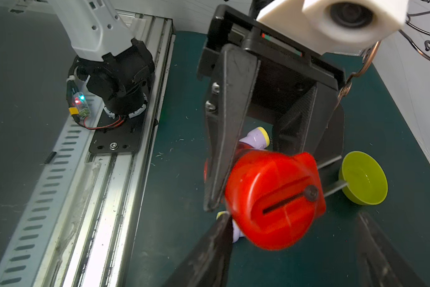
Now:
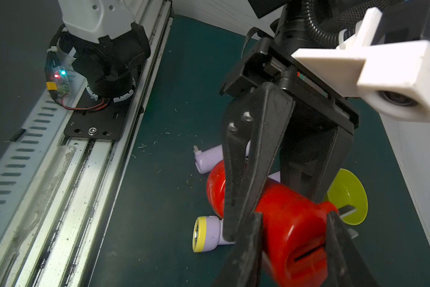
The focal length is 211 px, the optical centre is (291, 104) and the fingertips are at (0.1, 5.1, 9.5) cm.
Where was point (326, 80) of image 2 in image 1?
[294, 37]
